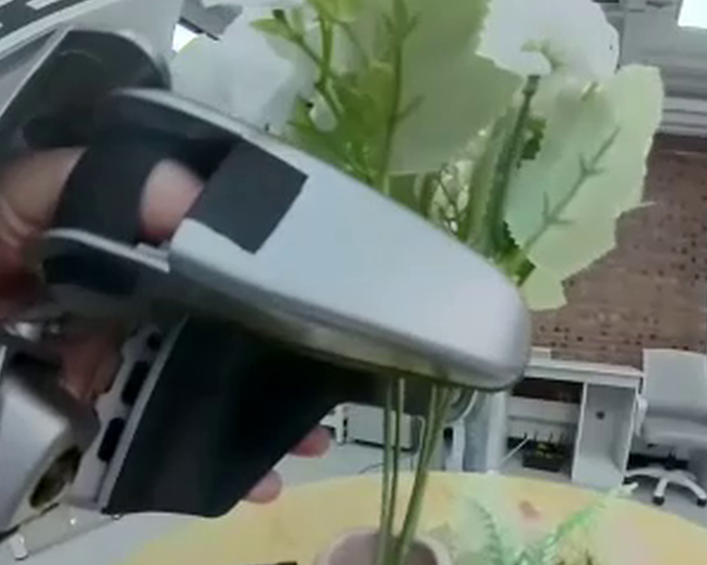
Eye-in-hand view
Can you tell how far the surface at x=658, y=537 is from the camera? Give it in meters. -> 0.222
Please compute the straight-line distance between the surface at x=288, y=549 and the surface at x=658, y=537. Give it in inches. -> 14.9
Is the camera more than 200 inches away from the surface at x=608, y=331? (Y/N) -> N.
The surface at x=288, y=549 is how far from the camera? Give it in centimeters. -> 25.9
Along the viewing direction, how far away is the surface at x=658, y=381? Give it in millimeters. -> 1700
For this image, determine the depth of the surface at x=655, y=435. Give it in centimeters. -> 140.9
